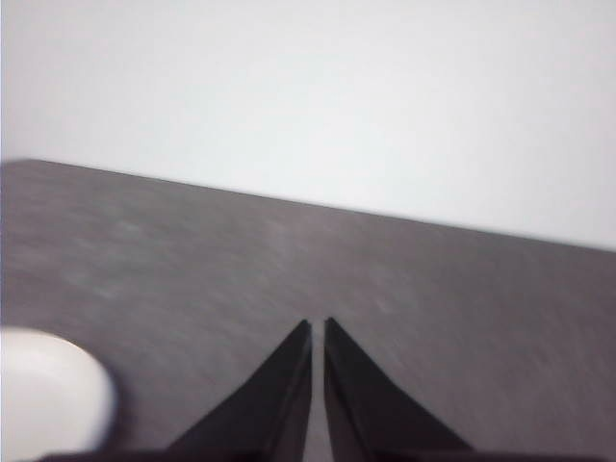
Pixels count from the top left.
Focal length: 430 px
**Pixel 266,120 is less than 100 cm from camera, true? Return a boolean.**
true

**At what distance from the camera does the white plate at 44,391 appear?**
36.0 cm

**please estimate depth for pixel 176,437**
34.4 cm

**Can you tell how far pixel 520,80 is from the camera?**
60.9 cm

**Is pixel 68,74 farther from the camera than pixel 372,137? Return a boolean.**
true

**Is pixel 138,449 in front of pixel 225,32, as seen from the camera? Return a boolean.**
true

